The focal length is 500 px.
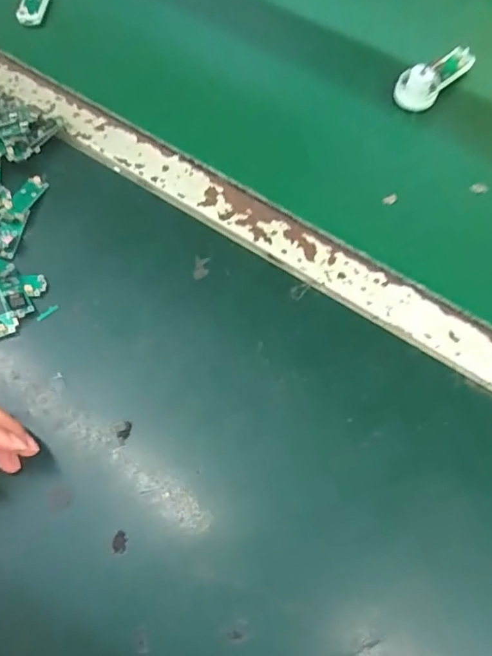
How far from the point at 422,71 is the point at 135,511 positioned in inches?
18.24

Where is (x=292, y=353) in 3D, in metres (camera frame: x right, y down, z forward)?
(0.035, 0.020, 0.377)

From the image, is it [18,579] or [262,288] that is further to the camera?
[262,288]

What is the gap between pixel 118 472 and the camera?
0.347 m

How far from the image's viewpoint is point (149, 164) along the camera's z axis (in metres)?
0.465

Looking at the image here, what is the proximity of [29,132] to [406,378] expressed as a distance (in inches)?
15.40

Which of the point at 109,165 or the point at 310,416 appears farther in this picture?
the point at 109,165

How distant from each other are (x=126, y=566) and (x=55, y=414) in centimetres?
11.7

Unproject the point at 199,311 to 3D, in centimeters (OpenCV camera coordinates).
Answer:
(-3.6, -1.2, 39.7)

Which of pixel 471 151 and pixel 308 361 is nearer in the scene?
pixel 308 361

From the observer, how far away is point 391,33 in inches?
24.99

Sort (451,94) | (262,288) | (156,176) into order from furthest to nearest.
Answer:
(451,94)
(156,176)
(262,288)

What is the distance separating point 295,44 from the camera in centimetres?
57.7

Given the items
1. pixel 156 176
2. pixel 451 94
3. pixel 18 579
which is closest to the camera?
pixel 18 579

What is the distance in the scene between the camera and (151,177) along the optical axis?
0.459 metres

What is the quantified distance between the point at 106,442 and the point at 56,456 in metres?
0.035

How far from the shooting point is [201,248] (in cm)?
42.2

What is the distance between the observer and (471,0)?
58.5cm

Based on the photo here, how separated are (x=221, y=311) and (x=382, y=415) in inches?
5.66

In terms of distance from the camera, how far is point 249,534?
338 mm

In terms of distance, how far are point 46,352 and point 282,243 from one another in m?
0.208

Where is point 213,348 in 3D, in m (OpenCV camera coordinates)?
(-0.025, 0.016, 0.381)

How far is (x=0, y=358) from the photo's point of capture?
1.246ft
